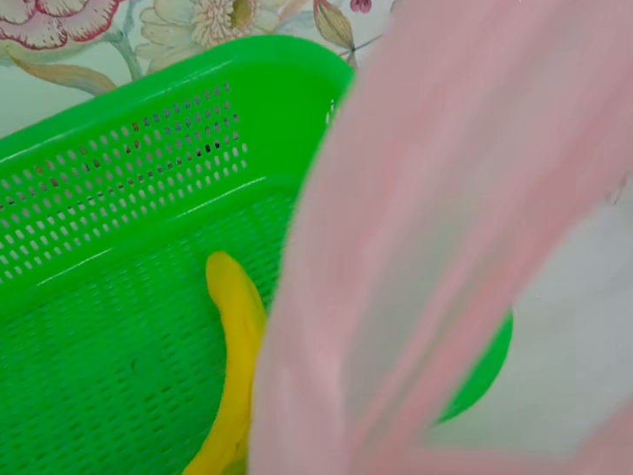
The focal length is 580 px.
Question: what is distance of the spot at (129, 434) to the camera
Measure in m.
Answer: 0.347 meters

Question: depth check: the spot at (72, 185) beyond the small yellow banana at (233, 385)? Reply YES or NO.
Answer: YES

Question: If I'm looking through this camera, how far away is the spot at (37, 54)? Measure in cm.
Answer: 41.0 centimeters

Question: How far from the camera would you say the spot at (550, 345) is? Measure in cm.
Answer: 36.4 centimeters

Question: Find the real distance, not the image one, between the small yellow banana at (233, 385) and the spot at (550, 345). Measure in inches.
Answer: 7.7 inches

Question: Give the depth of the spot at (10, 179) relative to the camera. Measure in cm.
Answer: 35.6 centimeters

